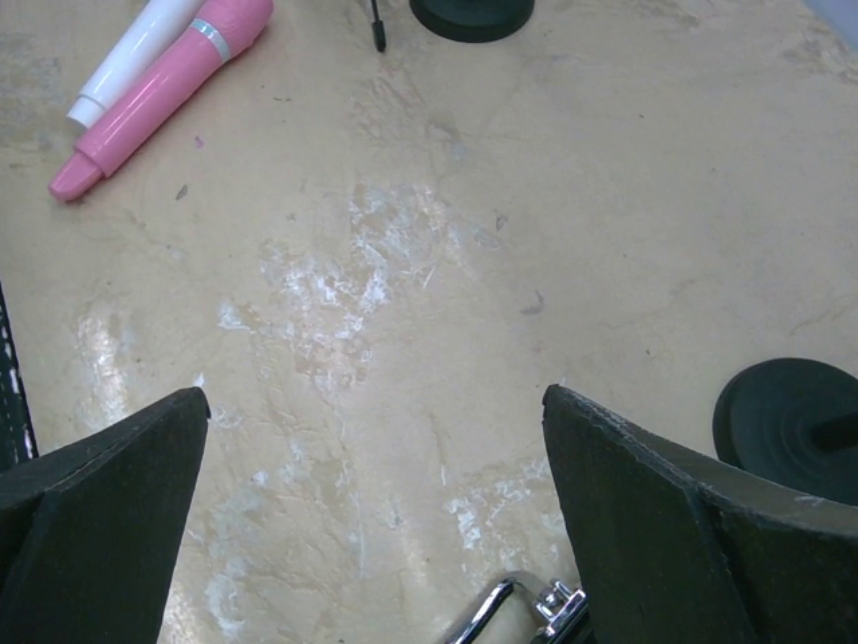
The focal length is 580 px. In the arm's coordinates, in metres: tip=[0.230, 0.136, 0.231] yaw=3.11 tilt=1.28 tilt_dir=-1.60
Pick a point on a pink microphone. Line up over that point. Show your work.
Pink microphone: at (152, 99)
Where the gripper would land: (376, 541)
Offset right in the image ≈ -0.170 m
Offset up in the image ≈ 0.306 m
Image right, in the arm's axes = (cos(yaw), sin(yaw)) = (cos(3.11), sin(3.11)) = (-1.000, 0.032)
Image up, in the arm's axes = (-sin(yaw), cos(yaw)) = (-0.032, -1.000)
Move = offset right * image right + offset up * image up = -0.170 * (-1.000, 0.032) + 0.306 * (-0.032, -1.000) = (0.160, -0.311) m
Target = tip + move = (0.230, 0.136) + (0.160, -0.311) = (0.390, -0.175) m
Length of the move = sqrt(0.160^2 + (-0.311)^2) = 0.350 m
Lined up already (within 0.02 m)? 0.350 >= 0.02, so no
